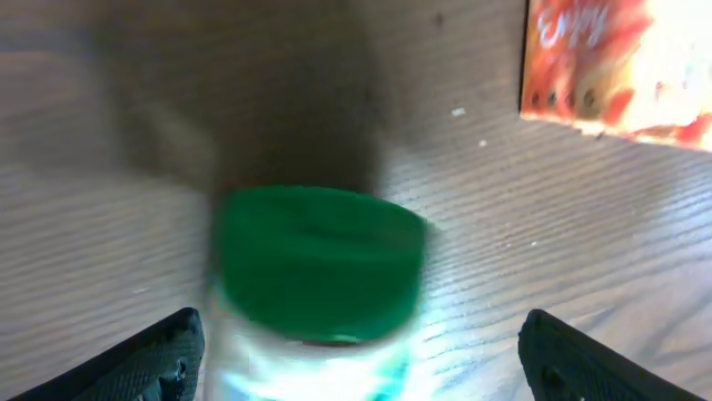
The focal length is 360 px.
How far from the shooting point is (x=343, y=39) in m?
0.128

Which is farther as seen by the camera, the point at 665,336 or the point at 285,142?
the point at 665,336

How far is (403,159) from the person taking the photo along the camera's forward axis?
0.146m

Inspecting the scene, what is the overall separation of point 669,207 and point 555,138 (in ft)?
0.270

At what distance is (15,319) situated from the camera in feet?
0.435

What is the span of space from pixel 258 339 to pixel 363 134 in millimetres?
82

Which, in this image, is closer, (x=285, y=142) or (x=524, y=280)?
(x=285, y=142)

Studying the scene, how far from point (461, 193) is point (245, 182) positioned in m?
0.089

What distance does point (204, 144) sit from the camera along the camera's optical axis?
129mm

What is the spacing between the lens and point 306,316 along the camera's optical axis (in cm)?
11.4

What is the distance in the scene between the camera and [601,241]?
179mm

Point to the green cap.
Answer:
(324, 251)

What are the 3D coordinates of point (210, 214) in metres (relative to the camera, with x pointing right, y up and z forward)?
(-0.056, -0.005, 0.137)

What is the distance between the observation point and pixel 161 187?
130 millimetres

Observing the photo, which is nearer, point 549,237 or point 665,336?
point 549,237

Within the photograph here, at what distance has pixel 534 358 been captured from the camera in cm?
8.7

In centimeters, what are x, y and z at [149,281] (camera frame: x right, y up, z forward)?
(-8.1, -3.1, 13.9)

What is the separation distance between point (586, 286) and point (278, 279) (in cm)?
16.2
